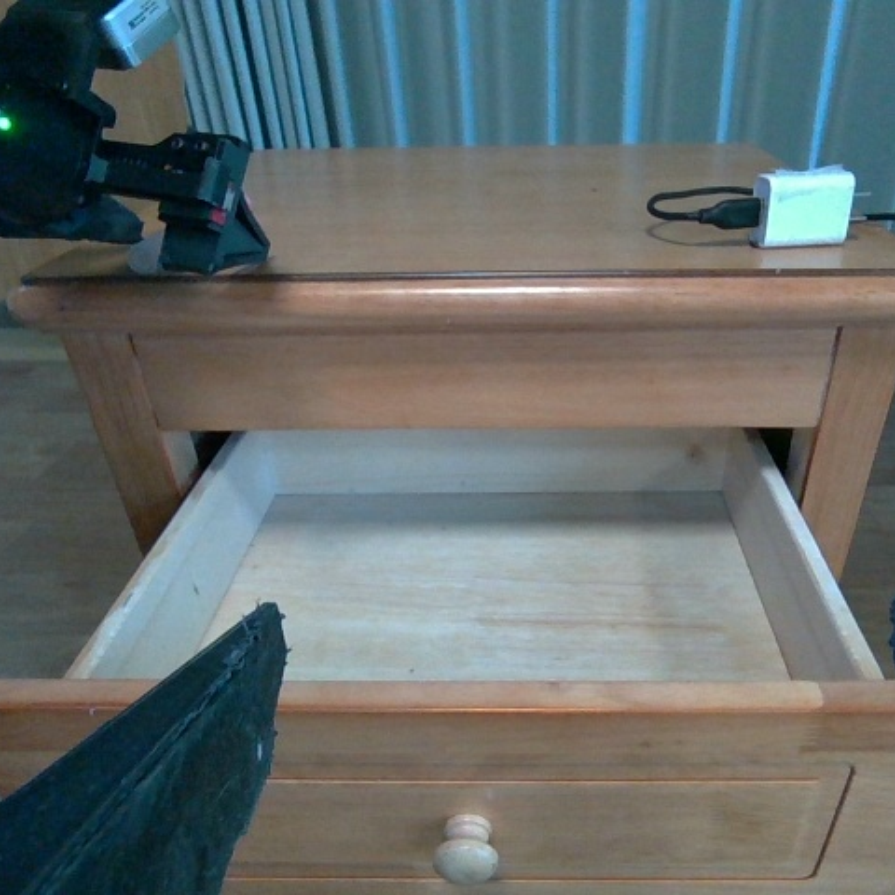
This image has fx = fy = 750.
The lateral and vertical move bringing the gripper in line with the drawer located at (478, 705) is 0.9 inches to the left and 5.4 inches down.
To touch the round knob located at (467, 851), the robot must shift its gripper 1.1 inches to the left, 7.9 inches down and 3.6 inches forward.
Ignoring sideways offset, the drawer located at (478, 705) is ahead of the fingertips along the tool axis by 4.2 inches.
